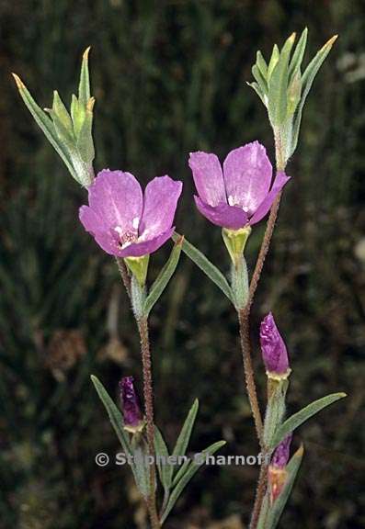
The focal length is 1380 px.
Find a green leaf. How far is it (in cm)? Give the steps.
Pixel: (307, 87)
Edge pixels: (290, 154), (335, 35)
Size in pixels = sqrt((335 - 290)^2 + (154 - 35)^2) = 127 px
Real size: about 2.6 cm
Distance = focal length * real size / size in pixels = 1380 * 2.6 / 127 = 28.3 cm
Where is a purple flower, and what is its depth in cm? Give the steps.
Pixel: (130, 213)
Edge pixels: (79, 216), (175, 209)
Size in pixels = sqrt((175 - 79)^2 + (216 - 209)^2) = 96 px
Real size: about 2.0 cm
Distance = focal length * real size / size in pixels = 1380 * 2.0 / 96 = 28.8 cm
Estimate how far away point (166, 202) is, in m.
0.283
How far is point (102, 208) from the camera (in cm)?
28.2
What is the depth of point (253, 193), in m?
0.287
